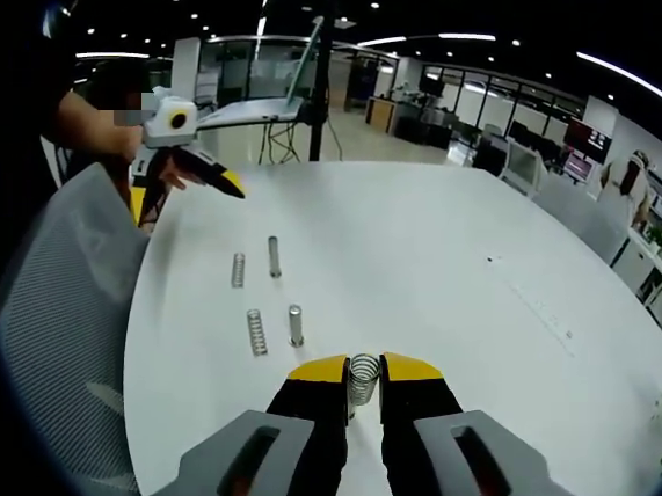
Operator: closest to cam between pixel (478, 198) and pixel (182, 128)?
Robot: pixel (182, 128)
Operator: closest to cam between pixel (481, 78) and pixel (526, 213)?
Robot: pixel (526, 213)
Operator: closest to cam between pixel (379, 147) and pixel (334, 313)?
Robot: pixel (334, 313)
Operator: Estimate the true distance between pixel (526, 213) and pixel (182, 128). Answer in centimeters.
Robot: 95.2
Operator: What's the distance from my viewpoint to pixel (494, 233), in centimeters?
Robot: 49.2
